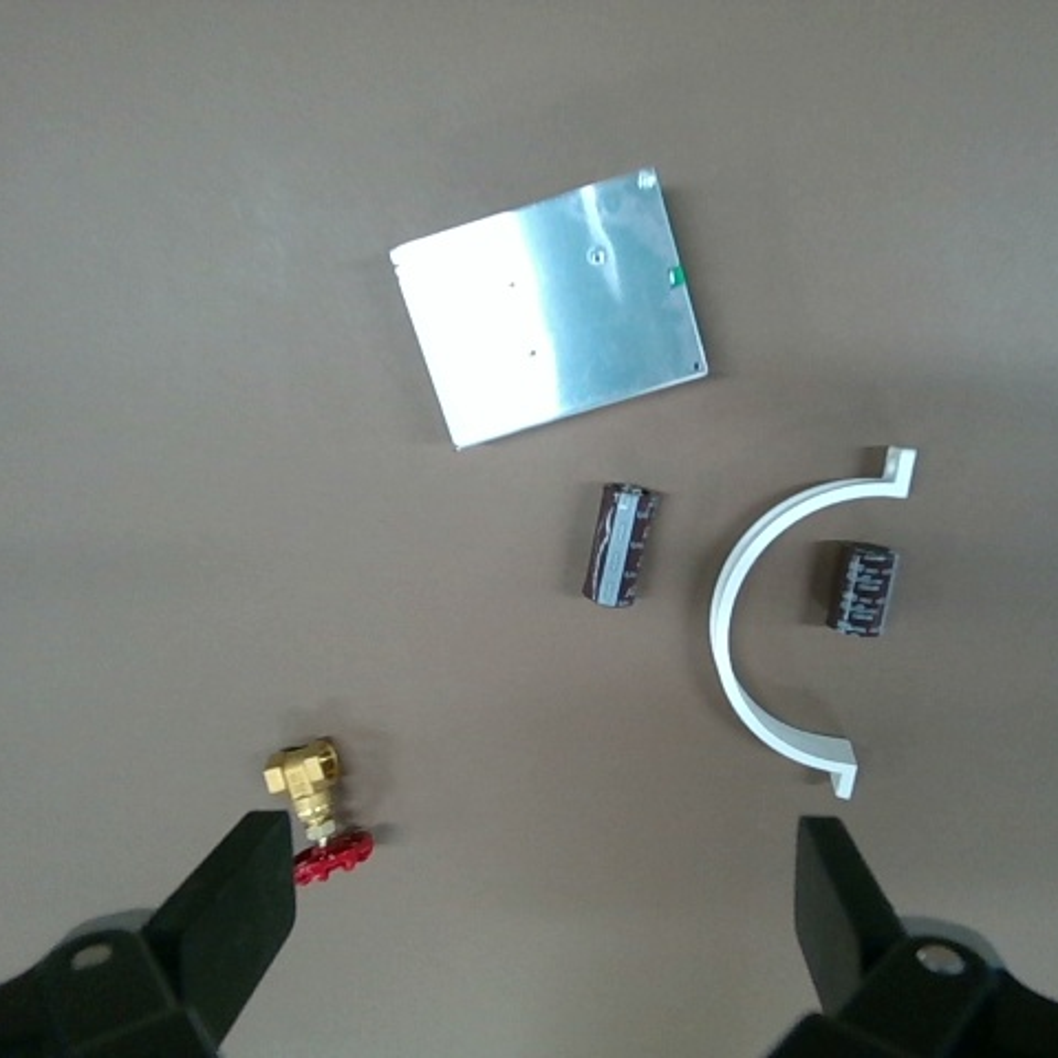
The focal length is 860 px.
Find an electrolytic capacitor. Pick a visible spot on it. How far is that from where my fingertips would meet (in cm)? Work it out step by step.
Where the fingertips would meet: at (544, 861), depth ≈ 16.4 cm
Electrolytic capacitor: at (627, 505), depth ≈ 44.0 cm
Forward = object depth − fingertip depth = 44.0 − 16.4 = 27.6 cm
Right of the fingertips ≈ 2.5 cm
Down from the fingertips ≈ -7.9 cm
Total distance = √(forward² + right² + down²) = √(27.6² + 2.5² + (-7.9)²) = 28.8 cm
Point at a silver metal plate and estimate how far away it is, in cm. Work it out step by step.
Position in the image: (549, 307)
Edge pixels: (422, 347), (682, 270)
Size in pixels = √((682 − 422)² + (347 − 270)²) = 271 px
Real size ≈ 12.9 cm
Distance from the camera = focal length × real size / size in pixels = 860 × 12.9 / 271 = 40.9 cm
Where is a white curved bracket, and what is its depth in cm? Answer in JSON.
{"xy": [818, 750], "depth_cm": 48.3}
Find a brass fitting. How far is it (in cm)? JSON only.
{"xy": [305, 772], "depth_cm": 48.6}
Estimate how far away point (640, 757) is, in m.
0.505
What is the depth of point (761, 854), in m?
0.519
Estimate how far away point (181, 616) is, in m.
0.485
